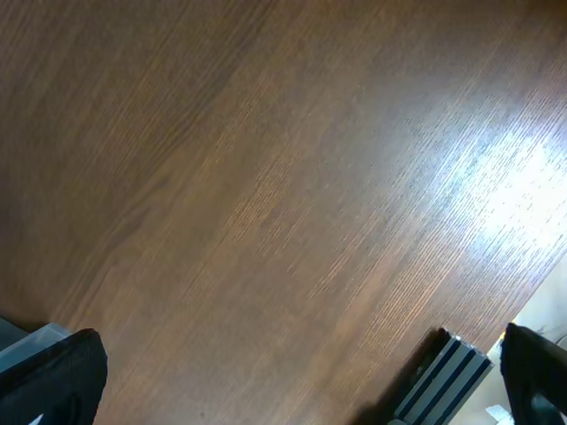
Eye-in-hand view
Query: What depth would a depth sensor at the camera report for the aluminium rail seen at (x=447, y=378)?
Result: 403 mm
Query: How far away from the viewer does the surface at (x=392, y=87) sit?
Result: 360 mm
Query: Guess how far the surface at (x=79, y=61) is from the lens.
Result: 347 mm
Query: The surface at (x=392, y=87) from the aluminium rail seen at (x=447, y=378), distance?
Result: 306 mm
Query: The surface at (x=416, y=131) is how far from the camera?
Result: 368 mm
